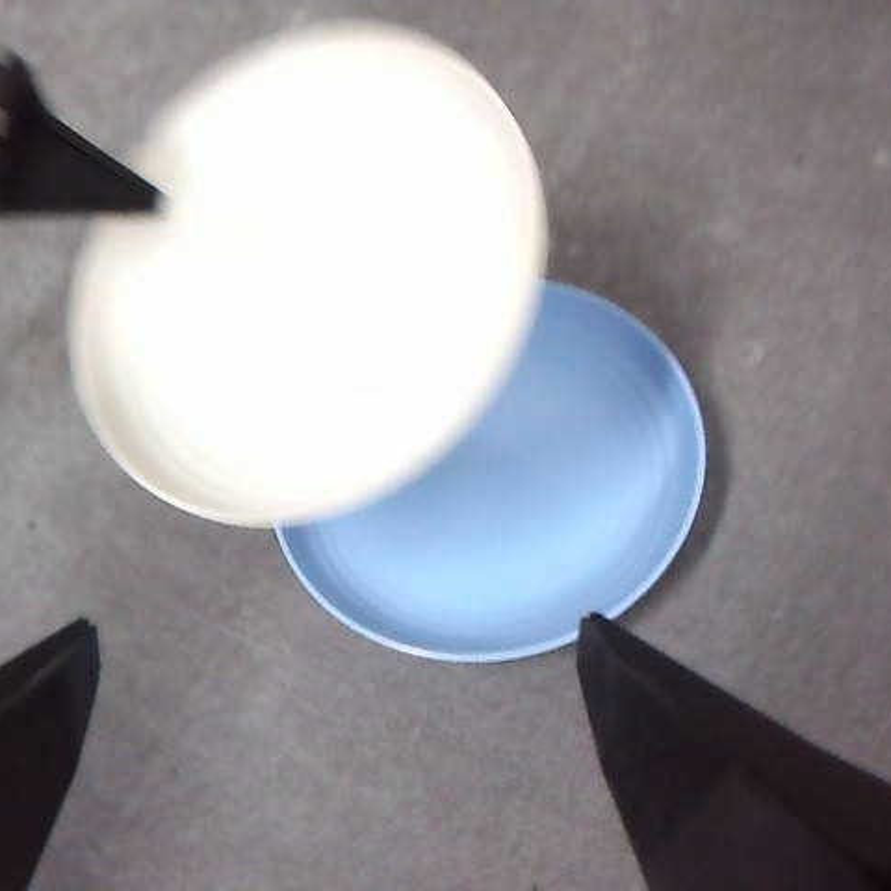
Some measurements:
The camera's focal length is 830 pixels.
Operator: Approach-axis distance from fingertips to the blue plate at (546,511), please. I need it in centimeters. Digits only.
Robot: 24.5
Operator: how far left right up down to get on the white plate at (307,270)
I need it in centimeters. Digits only. Positive means left and up.
Robot: (1.3, 1.5)
Operator: Relative to the gripper, how far over to the left or right is the blue plate at (546,511) in centimeters? Digits only. Use signs: + is left.
Robot: -9.6
Operator: gripper pushed 30 cm where it points... still short of the white plate at (307,270)? Answer yes or no.
Robot: No
